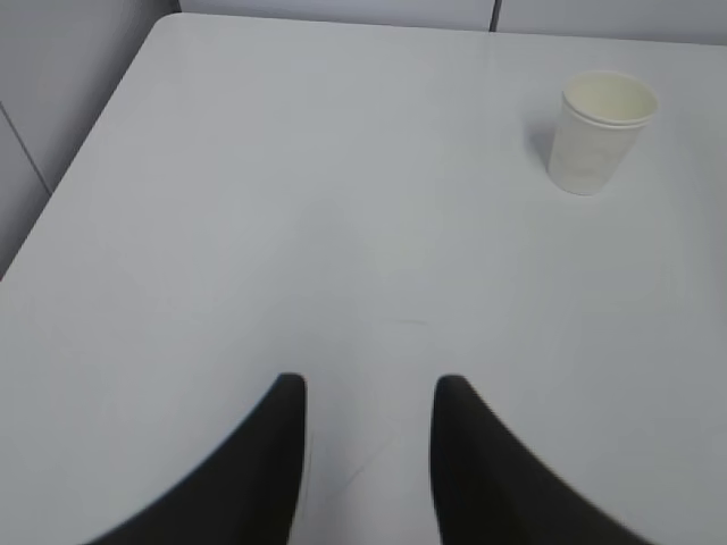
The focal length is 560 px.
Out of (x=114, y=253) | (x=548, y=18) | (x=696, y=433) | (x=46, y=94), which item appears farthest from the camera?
(x=548, y=18)

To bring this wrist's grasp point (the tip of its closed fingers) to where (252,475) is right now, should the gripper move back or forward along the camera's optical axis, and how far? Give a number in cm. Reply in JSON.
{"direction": "back", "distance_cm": 4.1}

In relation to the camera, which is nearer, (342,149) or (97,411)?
(97,411)

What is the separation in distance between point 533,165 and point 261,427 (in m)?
0.47

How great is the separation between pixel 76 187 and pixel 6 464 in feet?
0.79

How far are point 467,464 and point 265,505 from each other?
0.107 ft

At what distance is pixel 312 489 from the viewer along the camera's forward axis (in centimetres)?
33.2

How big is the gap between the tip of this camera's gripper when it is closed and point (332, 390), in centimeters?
25.9

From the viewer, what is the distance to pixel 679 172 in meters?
0.52

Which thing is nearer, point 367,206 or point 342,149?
point 367,206

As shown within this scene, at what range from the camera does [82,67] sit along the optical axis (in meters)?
0.57

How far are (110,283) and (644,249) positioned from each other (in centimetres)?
42.1

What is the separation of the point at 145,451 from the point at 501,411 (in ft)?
0.74

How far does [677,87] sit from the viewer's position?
1.972ft

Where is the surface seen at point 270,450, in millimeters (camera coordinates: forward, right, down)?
(86, -14, 30)

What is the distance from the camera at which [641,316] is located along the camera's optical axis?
413mm

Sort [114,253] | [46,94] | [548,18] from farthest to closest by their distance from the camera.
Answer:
[548,18] → [46,94] → [114,253]

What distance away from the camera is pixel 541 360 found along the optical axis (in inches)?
15.30

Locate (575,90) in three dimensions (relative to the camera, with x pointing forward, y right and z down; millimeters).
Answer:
(480, 181, -140)

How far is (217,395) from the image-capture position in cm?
36.9

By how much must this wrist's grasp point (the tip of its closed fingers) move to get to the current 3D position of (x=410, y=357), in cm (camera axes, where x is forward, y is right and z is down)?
(26.8, 3.0, 4.0)

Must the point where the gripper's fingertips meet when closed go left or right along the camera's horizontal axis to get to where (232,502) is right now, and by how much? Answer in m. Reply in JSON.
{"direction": "left", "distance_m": 0.019}

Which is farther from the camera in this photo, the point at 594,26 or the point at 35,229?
the point at 594,26

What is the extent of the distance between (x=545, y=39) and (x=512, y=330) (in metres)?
0.42

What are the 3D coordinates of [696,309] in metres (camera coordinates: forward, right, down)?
(0.418, 0.247, 0.041)

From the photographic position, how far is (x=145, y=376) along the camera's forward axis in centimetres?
37.7

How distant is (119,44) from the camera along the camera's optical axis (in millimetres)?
637
